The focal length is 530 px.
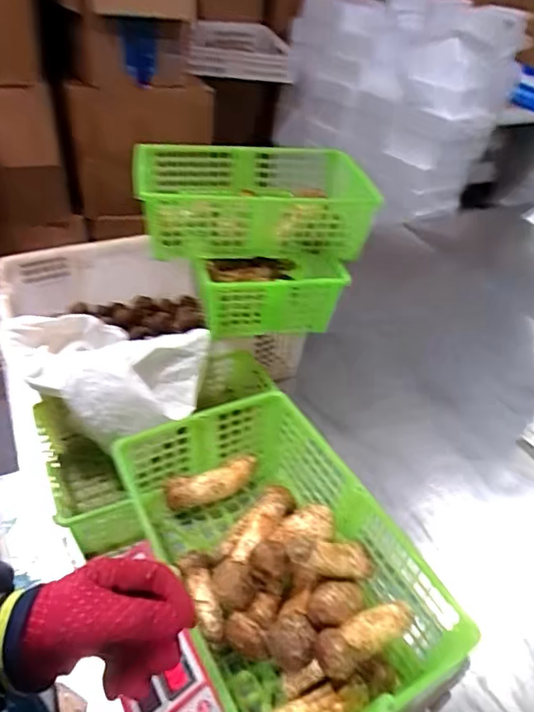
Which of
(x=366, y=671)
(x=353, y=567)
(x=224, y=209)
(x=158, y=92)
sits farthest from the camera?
(x=158, y=92)

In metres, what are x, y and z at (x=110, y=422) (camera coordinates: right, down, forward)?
(-0.208, 0.089, 0.700)

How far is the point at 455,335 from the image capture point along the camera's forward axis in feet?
3.58

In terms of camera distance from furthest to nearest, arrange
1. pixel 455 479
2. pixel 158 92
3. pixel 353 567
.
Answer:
pixel 158 92, pixel 455 479, pixel 353 567

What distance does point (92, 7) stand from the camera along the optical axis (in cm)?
150.8

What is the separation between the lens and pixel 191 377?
0.77 metres

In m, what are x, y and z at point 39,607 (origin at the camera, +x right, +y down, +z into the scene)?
(-0.151, 0.167, 0.348)

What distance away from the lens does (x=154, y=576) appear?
1.261 ft

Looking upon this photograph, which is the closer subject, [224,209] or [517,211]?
[224,209]

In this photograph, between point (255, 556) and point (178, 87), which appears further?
point (178, 87)

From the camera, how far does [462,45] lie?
6.331 ft

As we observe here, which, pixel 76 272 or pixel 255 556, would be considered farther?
pixel 76 272

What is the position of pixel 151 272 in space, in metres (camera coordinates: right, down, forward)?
(-0.226, -0.163, 1.033)

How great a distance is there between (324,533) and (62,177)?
68.64 inches

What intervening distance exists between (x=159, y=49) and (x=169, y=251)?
4.504 feet

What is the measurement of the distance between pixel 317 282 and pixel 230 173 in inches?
11.13

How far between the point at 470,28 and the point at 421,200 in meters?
0.85

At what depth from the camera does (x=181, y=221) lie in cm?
76.0

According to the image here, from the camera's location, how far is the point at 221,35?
221.0 cm

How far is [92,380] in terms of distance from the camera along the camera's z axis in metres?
0.71

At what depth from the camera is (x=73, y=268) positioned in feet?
3.28

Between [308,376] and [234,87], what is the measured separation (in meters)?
1.81

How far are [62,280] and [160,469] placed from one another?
0.55 meters
